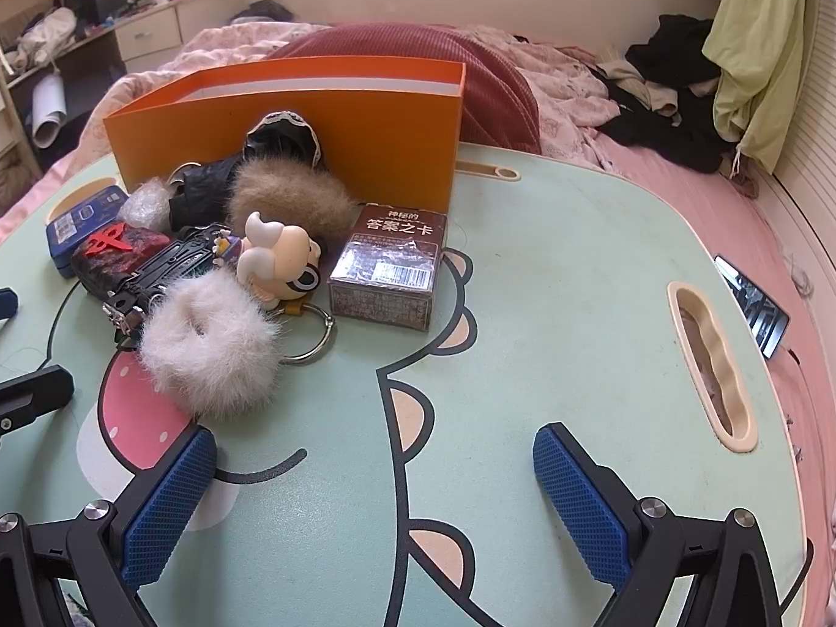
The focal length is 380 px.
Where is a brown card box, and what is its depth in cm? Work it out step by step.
Position in the image: (384, 274)
Opposite edges: (340, 255), (436, 273)
Size in the image = √((436 − 340)² + (273 − 255)²) = 98 px
Actual size ≈ 3.8 cm
Distance = focal length × actual size / size in the image = 380 × 3.8 / 98 = 14.7 cm
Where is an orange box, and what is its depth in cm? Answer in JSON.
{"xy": [384, 120], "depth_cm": 16.4}
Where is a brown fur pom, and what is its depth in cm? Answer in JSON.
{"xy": [282, 189], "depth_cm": 14.4}
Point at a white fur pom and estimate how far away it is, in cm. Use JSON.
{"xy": [210, 352], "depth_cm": 10.6}
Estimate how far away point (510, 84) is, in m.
0.303
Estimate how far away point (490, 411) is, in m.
0.122
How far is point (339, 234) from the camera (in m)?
0.162
